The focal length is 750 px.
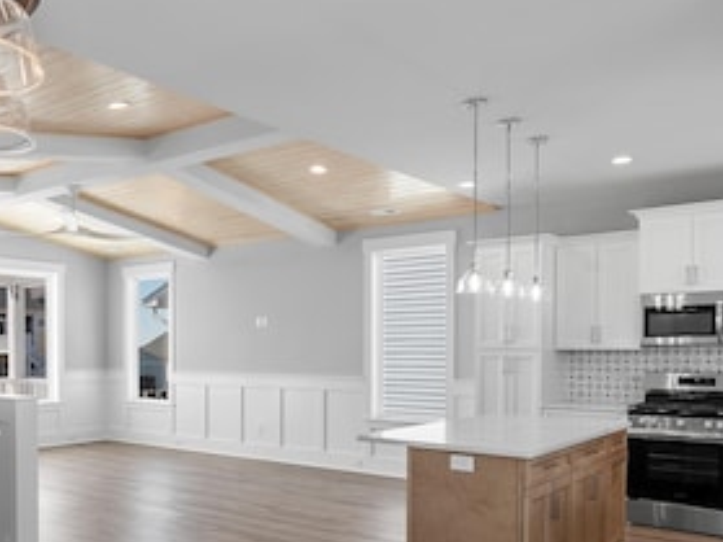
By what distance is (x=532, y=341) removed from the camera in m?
6.68

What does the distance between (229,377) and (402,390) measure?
8.07 ft

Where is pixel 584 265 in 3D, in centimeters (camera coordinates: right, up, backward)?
(183, 0, -673)

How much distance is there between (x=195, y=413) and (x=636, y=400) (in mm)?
5439

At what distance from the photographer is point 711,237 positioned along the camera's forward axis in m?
6.04

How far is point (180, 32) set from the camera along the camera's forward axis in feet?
10.5

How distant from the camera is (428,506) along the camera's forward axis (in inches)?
148

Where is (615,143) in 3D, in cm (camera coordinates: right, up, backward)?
(159, 78, -527)

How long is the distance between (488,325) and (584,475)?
271 centimetres

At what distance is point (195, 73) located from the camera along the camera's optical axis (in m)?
3.65

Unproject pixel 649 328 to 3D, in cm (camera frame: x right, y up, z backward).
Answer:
(223, -49, -631)

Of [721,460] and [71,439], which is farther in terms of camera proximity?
[71,439]

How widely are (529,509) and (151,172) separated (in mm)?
4224

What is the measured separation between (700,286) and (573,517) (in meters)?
2.61

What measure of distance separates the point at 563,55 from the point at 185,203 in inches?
212

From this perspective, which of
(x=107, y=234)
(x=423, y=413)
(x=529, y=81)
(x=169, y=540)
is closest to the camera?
(x=529, y=81)

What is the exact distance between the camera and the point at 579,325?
669 cm

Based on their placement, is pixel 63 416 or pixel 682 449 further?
pixel 63 416

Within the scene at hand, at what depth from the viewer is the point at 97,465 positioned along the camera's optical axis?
8.09m

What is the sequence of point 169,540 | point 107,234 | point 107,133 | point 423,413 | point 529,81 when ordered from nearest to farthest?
1. point 529,81
2. point 169,540
3. point 107,133
4. point 423,413
5. point 107,234

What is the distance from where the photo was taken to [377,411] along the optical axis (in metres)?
8.22

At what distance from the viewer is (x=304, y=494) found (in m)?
6.76
